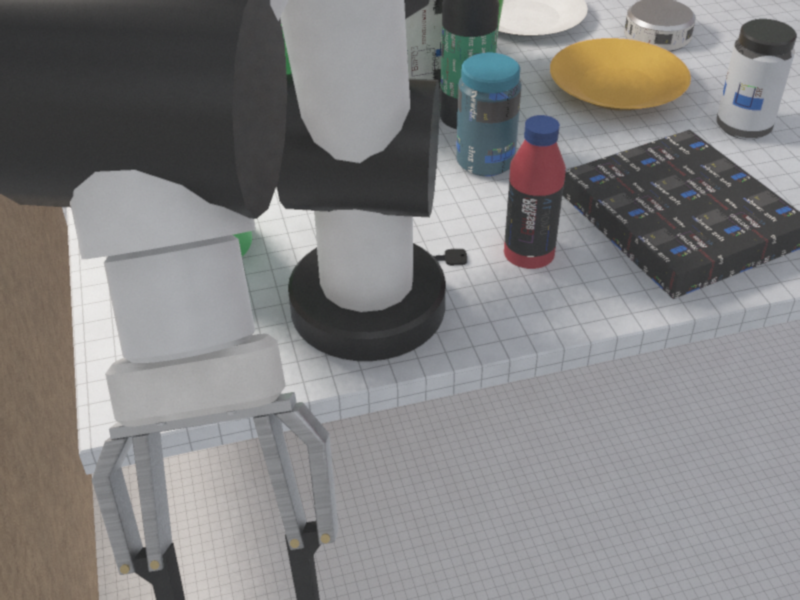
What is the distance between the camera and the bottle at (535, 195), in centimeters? 87.4
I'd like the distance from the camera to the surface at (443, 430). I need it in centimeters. 166.2
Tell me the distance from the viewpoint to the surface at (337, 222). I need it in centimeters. 78.1
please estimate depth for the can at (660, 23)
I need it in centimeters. 121.7
